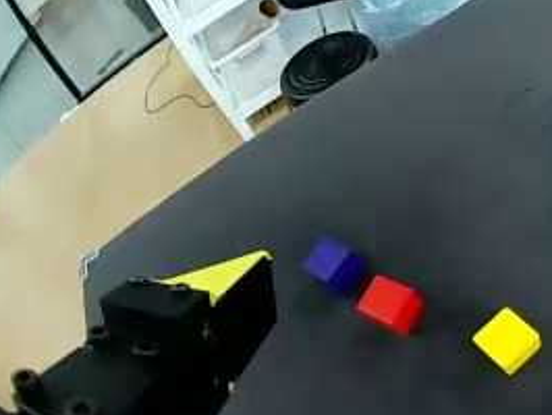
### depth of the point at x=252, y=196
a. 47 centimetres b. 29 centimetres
a.

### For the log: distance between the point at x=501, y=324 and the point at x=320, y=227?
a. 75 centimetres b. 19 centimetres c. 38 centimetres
b.

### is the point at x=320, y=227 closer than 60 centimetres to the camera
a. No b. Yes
b.

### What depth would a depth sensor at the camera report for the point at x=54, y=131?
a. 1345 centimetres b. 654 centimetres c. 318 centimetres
c.

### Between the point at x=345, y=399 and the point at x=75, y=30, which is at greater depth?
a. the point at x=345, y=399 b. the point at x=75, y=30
b.

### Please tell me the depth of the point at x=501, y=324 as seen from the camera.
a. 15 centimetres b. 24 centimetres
b.

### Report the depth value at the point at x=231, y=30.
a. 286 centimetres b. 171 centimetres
b.

